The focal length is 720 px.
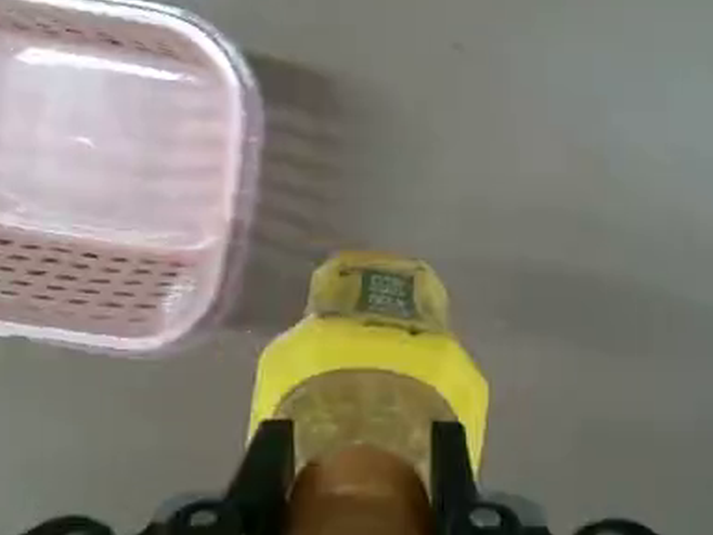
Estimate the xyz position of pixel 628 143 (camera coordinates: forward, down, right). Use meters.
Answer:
(0.582, -0.103, 0.227)

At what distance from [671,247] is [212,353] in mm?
399

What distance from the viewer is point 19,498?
2.089 feet

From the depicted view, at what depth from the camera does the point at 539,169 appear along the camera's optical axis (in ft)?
1.918

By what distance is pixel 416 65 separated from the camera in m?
0.564

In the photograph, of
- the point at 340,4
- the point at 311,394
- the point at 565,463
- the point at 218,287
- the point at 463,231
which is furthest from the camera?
the point at 565,463

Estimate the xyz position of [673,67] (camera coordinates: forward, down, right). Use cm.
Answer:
(56.8, -16.5, 26.1)

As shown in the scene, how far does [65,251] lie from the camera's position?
56.4cm

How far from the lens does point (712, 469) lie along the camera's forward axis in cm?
64.8

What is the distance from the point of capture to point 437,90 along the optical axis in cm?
56.9

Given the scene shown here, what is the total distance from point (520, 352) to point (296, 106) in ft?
0.919

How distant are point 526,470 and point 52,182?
18.32 inches

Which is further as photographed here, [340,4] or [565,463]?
[565,463]

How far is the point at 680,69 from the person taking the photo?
56.9 centimetres

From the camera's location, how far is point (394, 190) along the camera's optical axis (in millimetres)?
586

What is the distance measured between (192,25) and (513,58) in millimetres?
280

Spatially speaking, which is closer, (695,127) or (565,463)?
(695,127)
